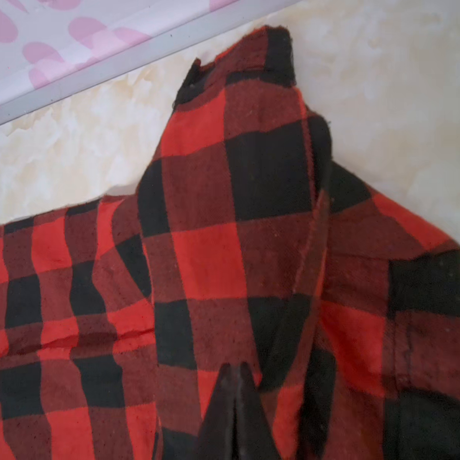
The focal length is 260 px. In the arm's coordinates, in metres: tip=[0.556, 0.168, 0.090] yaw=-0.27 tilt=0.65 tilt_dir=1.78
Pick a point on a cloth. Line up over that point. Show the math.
Cloth: pixel (72, 321)
Going straight down, the gripper lands at: (266, 328)
Error right in the image ~ -0.157 m
Error up in the image ~ -0.006 m (measured parallel to the ground, though from here the point appears above the landing spot)
Image right, in the arm's axes = (cos(yaw), sin(yaw)) = (cos(-0.27), sin(-0.27)) = (0.964, -0.267)
Image up, in the arm's axes = (-sin(yaw), cos(yaw)) = (0.267, 0.964)
Move = error right * image right + error up * image up = -0.157 * (0.964, -0.267) + (-0.006) * (0.267, 0.964) = (-0.153, 0.036) m
New position = tip + move = (0.556, 0.168) + (-0.153, 0.036) = (0.403, 0.204) m
Length of the move = sqrt((-0.153)**2 + 0.036**2) = 0.157 m
Lined up before moving (within 0.02 m)? 0.157 >= 0.02, so no
